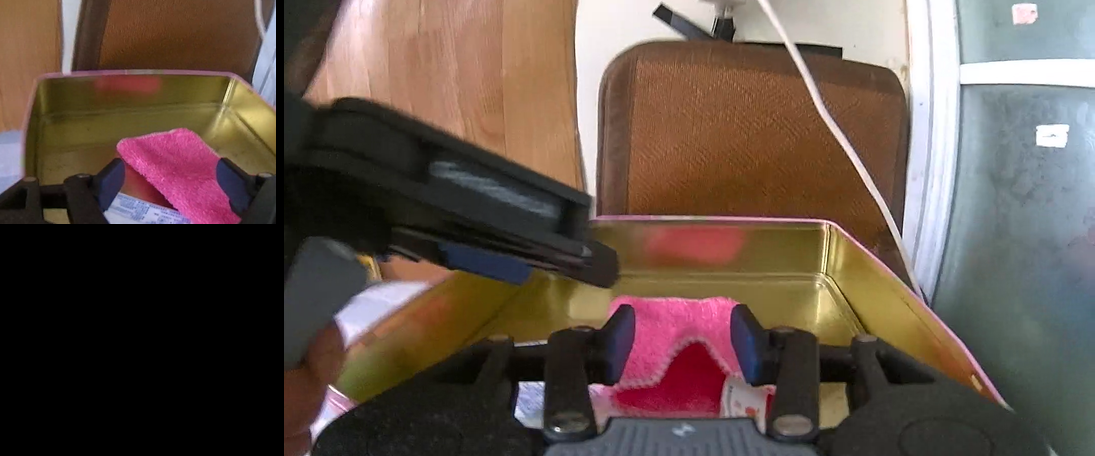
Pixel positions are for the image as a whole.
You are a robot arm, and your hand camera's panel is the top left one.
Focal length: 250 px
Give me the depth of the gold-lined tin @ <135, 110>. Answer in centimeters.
33.8
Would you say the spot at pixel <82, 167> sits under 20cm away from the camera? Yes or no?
no
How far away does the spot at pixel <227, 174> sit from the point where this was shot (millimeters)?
115
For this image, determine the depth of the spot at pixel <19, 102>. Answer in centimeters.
32.8
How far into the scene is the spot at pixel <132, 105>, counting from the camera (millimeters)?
333
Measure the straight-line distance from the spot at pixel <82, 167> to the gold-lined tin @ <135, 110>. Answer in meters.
0.118
